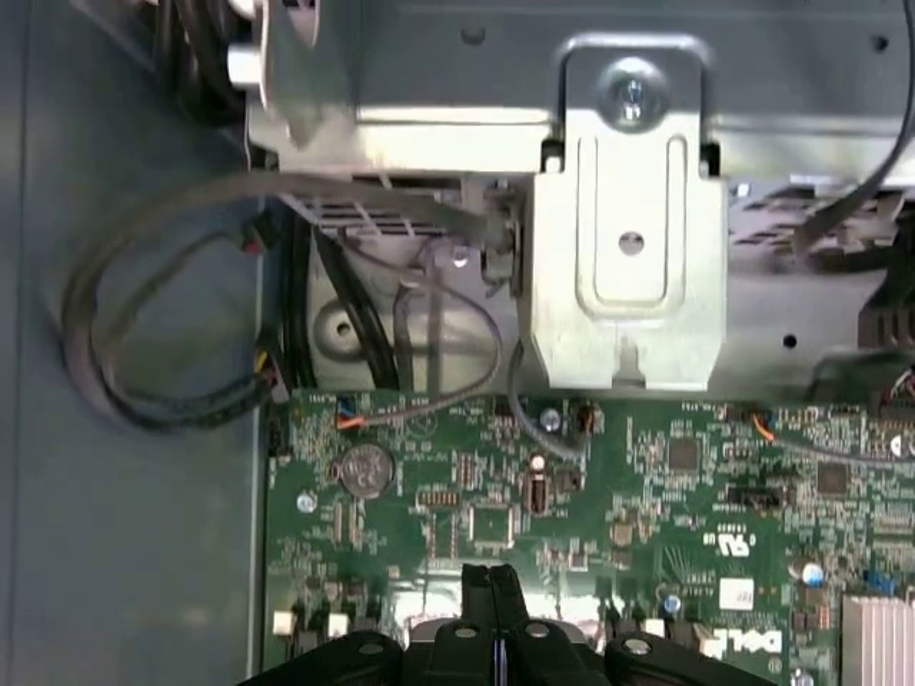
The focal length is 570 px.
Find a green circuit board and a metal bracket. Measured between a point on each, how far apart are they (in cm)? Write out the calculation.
Green circuit board: pixel (684, 520), depth ≈ 21.8 cm
Metal bracket: pixel (626, 257), depth ≈ 13.8 cm
Difference in the image plane ≈ 10.0 cm
Depth difference = 21.8 − 13.8 = 8.0 cm
Distance = √(difference in the image plane² + depth difference²) = √(10.0² + 8.0²) = 12.8 cm
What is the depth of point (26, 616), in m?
0.105
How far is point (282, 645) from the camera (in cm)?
21.8
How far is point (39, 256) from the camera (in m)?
0.106
